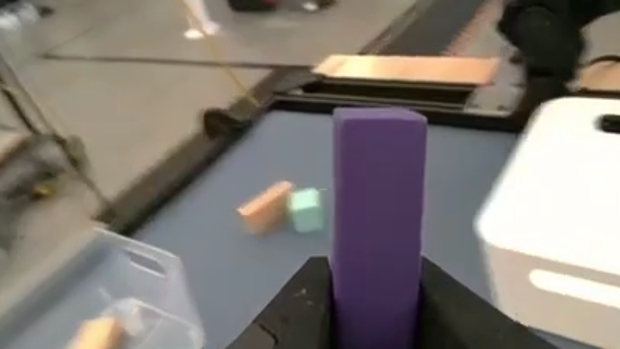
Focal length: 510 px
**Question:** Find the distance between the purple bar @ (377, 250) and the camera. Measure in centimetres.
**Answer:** approximately 8.2 centimetres

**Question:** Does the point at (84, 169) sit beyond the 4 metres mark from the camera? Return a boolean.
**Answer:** false

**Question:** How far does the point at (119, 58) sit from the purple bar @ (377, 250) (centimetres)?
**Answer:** approximately 435.8 centimetres

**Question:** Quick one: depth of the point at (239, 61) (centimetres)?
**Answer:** approximately 332.4 centimetres

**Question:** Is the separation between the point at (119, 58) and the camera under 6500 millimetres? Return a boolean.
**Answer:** true

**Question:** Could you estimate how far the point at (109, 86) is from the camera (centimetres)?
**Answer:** approximately 354.8 centimetres

